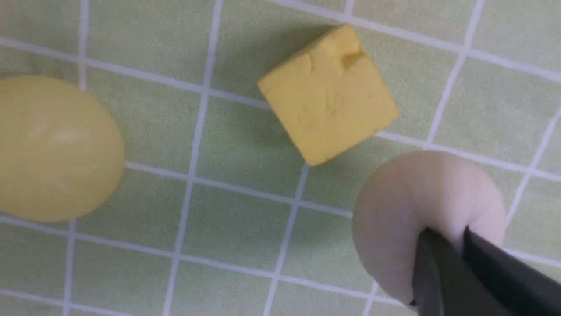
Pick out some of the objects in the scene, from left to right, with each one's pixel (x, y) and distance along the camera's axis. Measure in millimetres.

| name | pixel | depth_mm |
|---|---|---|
| yellow oval object | [62, 152] | 140 |
| yellow cheese block | [330, 97] | 133 |

